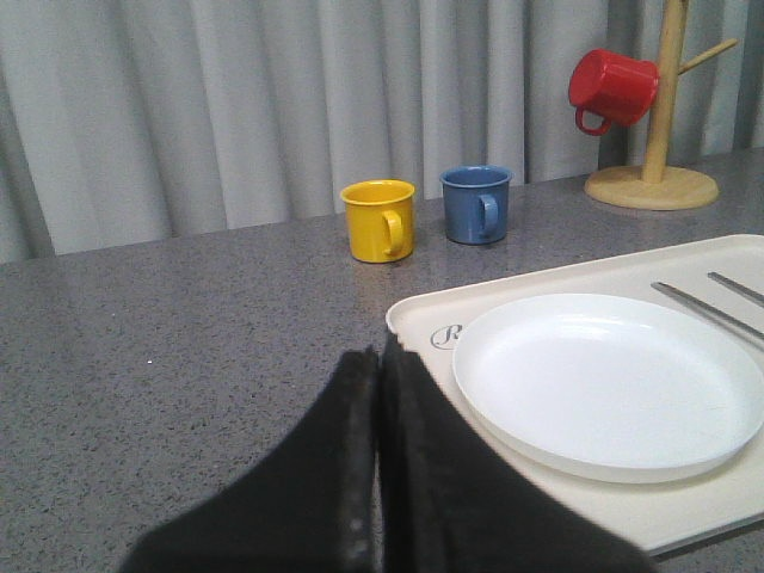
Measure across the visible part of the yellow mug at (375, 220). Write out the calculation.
Actual size ≈ 6.7 cm
Edges: (347, 220), (412, 220)
Size in pixels = 412 - 347 = 65 px
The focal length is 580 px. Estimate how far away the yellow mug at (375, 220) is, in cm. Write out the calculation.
Distance from the camera = focal length × actual size / size in pixels = 580 × 6.7 / 65 = 59.8 cm
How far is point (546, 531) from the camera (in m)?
0.06
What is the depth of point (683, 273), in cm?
53.2
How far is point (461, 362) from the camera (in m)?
0.40
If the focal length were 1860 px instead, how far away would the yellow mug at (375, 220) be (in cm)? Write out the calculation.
Distance from the camera = focal length × actual size / size in pixels = 1860 × 6.7 / 65 = 191.7 cm
